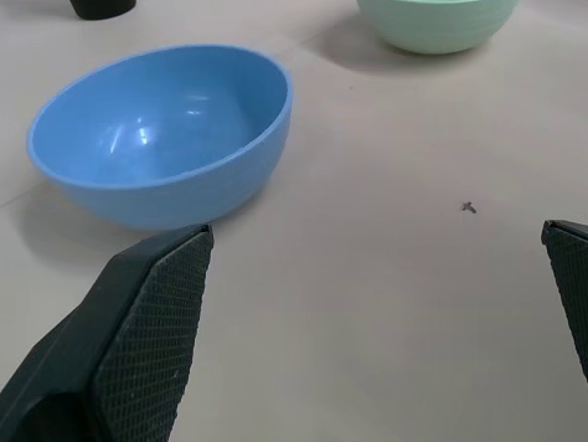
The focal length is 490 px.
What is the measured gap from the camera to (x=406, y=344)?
20.2 cm

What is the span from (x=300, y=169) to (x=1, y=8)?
49.0 cm

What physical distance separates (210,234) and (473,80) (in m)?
0.298

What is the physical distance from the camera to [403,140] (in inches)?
11.88

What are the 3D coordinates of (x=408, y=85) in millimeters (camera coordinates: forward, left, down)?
(347, -84, -99)

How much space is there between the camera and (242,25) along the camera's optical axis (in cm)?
46.2

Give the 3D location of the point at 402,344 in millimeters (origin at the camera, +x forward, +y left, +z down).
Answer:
(202, -45, 51)

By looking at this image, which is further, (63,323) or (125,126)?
(125,126)

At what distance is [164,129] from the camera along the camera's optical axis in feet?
1.036

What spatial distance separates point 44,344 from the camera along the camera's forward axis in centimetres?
6.5

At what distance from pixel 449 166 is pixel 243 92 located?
0.437ft

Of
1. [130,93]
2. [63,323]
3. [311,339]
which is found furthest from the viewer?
[130,93]

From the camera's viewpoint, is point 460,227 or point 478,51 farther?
point 478,51

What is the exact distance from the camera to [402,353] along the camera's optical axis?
199mm

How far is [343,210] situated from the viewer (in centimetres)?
26.5

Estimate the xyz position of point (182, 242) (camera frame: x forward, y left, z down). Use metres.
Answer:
(0.090, 0.020, 0.004)

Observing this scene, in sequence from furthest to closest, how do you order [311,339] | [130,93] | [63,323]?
[130,93] → [311,339] → [63,323]

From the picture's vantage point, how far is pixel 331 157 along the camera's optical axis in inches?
11.75

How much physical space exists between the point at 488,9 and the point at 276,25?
0.203m

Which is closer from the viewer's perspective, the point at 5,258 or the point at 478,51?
the point at 5,258

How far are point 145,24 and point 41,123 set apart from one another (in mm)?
276

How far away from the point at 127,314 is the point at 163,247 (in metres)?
0.018

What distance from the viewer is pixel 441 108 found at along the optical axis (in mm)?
321
